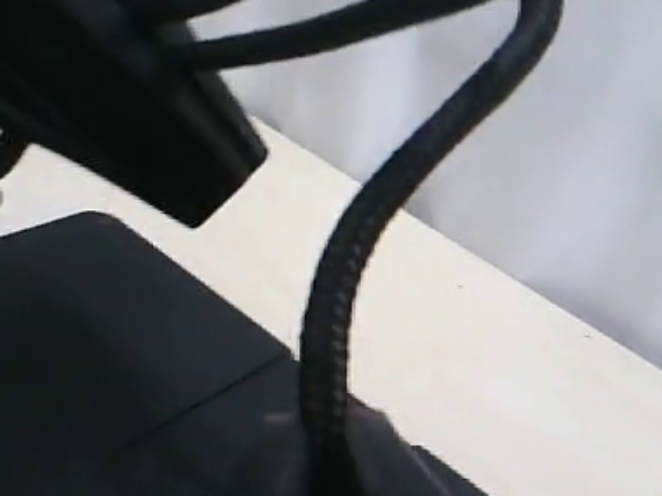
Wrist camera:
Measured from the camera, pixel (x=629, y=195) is 0.470 metres away.
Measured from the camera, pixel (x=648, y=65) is 0.447 metres away.
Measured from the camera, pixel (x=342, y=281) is 0.115 metres away.
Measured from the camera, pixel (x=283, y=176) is 0.553 metres away.
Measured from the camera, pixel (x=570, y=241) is 0.498 metres away.
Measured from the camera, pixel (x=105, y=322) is 0.262 metres away.
